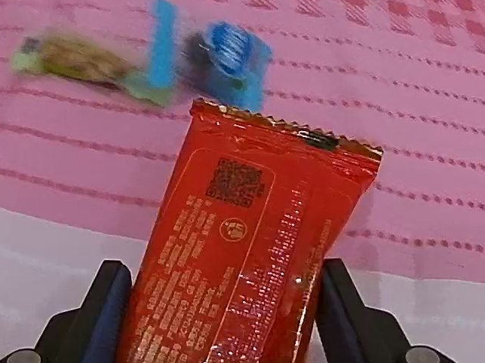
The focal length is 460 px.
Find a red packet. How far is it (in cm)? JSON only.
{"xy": [259, 193], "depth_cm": 12.5}
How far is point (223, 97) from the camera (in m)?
0.183
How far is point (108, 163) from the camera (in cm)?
16.7
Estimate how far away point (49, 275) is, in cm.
14.1
